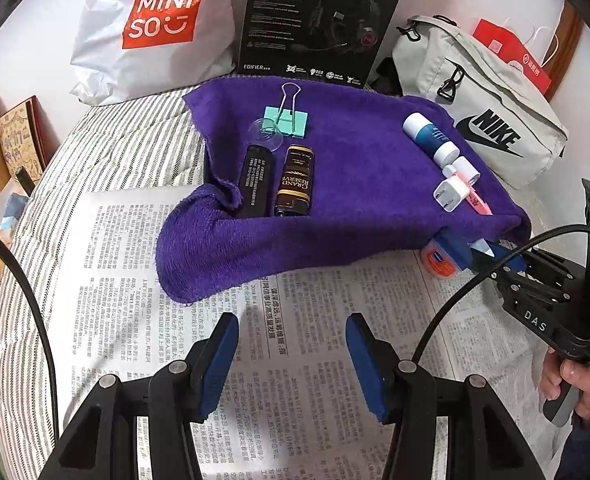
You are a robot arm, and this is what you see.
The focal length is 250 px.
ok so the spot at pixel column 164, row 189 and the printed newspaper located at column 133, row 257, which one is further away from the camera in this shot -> the spot at pixel column 164, row 189
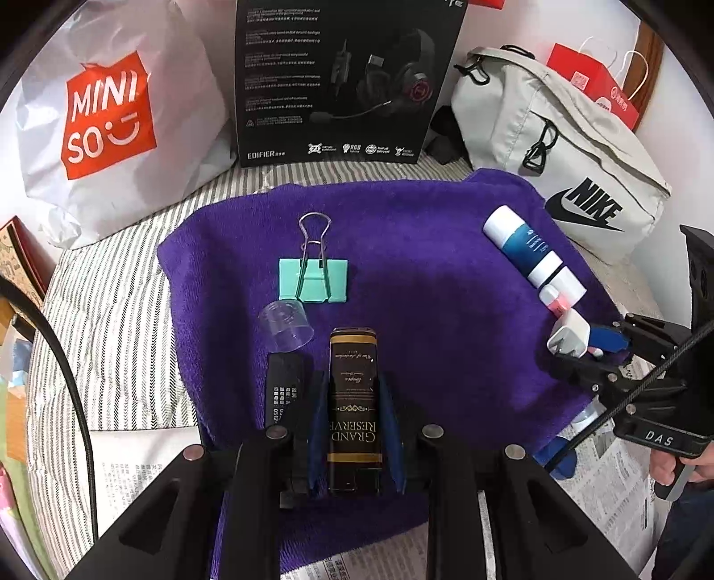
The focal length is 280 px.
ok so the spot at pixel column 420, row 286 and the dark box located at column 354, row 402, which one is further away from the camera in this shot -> the spot at pixel column 420, row 286
